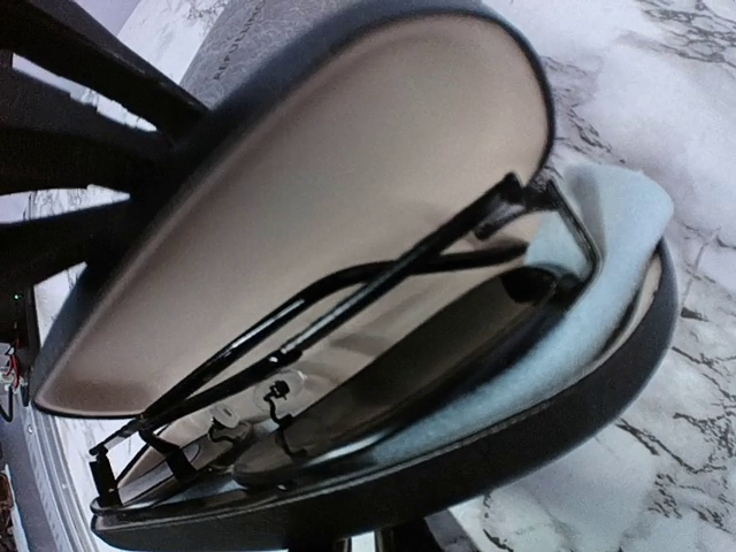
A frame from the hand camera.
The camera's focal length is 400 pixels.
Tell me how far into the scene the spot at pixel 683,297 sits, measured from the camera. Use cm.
~6.6 cm
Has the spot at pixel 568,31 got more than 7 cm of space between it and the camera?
yes
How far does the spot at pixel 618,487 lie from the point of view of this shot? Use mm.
~66 mm
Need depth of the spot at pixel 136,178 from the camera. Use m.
~0.061 m
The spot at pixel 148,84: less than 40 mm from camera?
no
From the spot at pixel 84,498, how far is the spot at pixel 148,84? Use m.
~0.268 m
